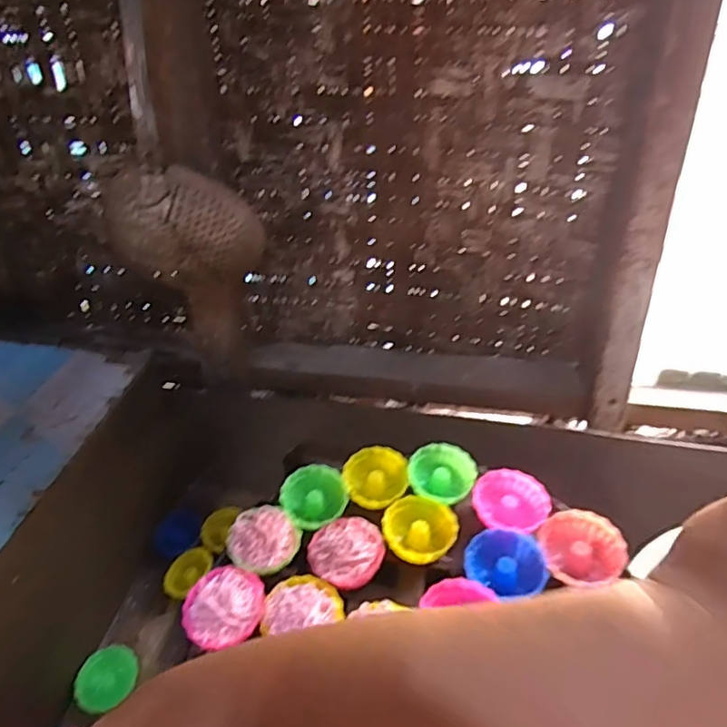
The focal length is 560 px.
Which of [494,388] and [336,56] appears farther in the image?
[494,388]

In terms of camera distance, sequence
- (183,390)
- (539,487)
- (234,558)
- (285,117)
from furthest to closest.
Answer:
(183,390)
(285,117)
(539,487)
(234,558)

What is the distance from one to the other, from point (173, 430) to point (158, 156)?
378 millimetres

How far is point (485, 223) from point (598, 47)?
23.3 cm

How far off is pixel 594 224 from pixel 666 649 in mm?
623

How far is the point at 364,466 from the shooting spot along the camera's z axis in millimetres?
570

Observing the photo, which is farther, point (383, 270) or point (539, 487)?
point (383, 270)

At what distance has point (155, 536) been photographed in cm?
72.1

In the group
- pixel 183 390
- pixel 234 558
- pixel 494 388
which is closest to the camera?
pixel 234 558

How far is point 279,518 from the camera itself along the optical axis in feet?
1.671

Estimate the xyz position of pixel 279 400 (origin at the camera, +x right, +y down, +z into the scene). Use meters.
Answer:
(-0.140, 0.059, 0.917)

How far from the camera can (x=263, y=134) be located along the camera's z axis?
0.712 m

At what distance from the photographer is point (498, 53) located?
2.022ft

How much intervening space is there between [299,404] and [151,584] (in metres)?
0.344

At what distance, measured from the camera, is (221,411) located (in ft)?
2.767

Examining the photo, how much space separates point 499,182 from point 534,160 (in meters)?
0.048

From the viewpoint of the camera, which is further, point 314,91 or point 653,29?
point 314,91

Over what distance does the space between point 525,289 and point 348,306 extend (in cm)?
26.0

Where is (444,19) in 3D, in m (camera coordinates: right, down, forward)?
(0.091, -0.391, 0.606)

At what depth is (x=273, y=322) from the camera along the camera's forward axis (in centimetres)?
91.2

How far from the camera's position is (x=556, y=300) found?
2.586 ft

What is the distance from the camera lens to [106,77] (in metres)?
0.657

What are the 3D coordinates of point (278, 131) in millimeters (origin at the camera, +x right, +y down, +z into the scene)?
(-114, -310, 707)
